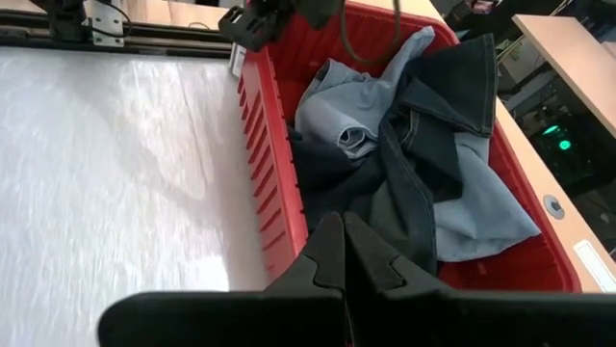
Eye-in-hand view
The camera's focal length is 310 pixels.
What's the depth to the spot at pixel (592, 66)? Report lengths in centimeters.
Its depth is about 169.8 cm.
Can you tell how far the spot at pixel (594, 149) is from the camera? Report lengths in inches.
It's roughly 75.5 in from the lens.
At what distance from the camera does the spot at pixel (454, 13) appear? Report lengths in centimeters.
It's roughly 232.5 cm from the lens.
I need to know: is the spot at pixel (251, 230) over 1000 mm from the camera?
no
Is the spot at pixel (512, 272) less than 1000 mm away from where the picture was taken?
yes
